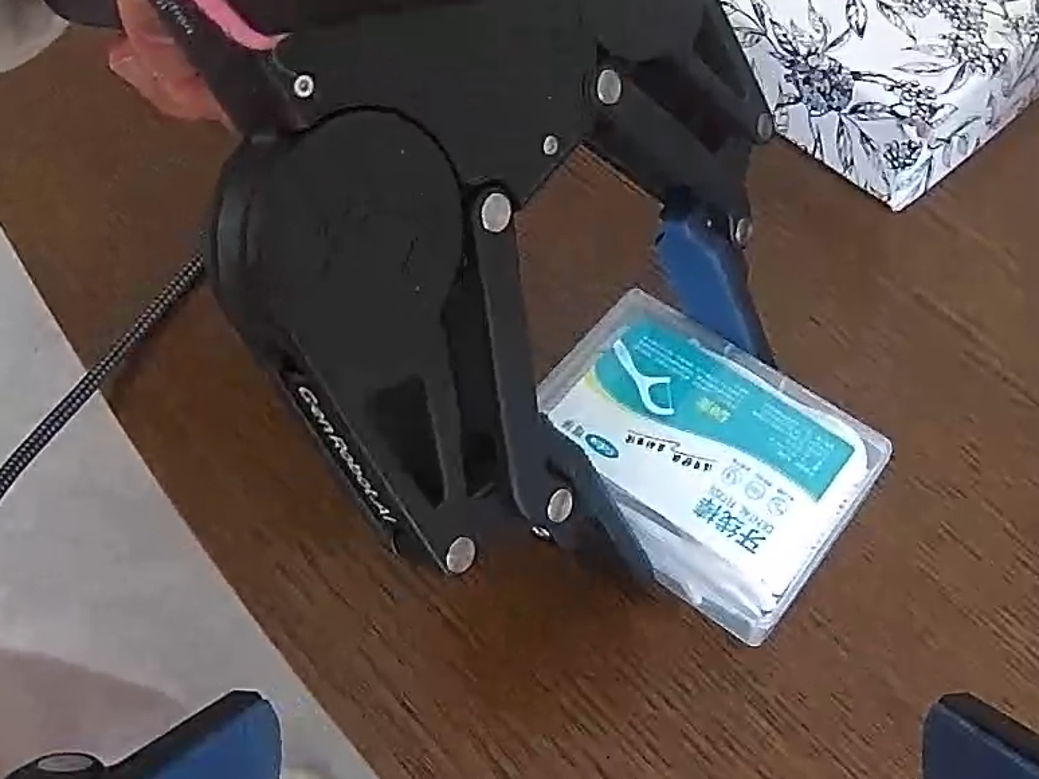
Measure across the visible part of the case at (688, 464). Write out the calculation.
Physical span: about 5.6 cm
Edge pixels: (632, 547), (759, 362)
Apparent span = sqrt((759 - 632)^2 + (547 - 362)^2) = 224 px
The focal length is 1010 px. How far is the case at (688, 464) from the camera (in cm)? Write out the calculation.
Distance from the camera = focal length * physical span / apparent span = 1010 * 5.6 / 224 = 25.2 cm
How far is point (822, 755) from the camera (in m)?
0.24
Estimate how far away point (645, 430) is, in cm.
24.4
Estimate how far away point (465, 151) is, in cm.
15.3
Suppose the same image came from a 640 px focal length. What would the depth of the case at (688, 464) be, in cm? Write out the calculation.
Distance from the camera = focal length * physical span / apparent span = 640 * 5.6 / 224 = 16.0 cm
